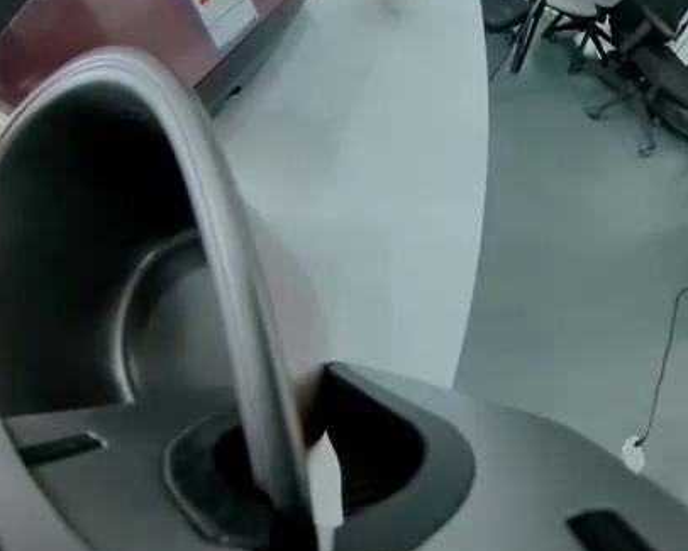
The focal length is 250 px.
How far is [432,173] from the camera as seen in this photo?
0.599 ft

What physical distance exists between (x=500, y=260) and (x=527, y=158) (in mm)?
500

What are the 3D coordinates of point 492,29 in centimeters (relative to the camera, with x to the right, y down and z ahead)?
(53.5, -83.5, 57.6)

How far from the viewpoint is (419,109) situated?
0.188 meters

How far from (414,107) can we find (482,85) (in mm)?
78

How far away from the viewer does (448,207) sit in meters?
0.180

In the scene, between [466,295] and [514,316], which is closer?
[466,295]

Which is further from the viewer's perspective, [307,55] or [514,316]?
[514,316]

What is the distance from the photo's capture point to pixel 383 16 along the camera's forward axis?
203mm

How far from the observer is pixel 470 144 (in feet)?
0.596

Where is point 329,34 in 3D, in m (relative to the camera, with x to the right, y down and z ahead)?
(-0.014, -0.258, 0.205)

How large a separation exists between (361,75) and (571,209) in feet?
3.978

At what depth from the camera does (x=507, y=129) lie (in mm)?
948

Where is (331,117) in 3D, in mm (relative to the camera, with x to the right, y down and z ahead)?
(-10, -135, 194)

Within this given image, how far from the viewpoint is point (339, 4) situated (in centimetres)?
21.0

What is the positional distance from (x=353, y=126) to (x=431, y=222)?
0.104 m

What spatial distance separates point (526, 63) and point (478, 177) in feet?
5.244

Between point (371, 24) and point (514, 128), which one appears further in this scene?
point (514, 128)

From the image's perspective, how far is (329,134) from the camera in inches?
7.58

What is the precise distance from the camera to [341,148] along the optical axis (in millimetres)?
191

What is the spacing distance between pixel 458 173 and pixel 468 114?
63mm
